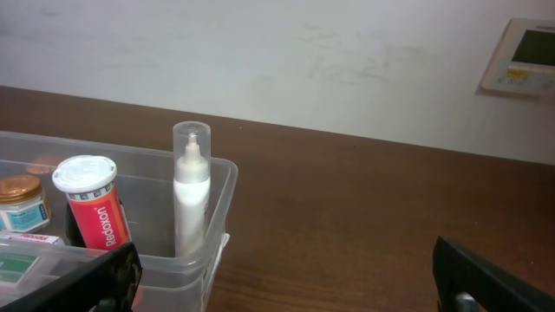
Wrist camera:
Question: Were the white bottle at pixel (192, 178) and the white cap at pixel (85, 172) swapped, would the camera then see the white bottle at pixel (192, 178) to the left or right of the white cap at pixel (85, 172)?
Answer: left

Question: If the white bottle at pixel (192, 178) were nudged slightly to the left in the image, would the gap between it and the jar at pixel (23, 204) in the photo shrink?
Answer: yes

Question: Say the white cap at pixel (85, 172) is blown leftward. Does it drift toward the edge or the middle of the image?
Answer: the edge

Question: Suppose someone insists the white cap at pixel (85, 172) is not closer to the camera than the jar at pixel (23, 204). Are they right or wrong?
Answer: wrong

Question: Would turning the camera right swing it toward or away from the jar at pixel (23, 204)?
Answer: away from

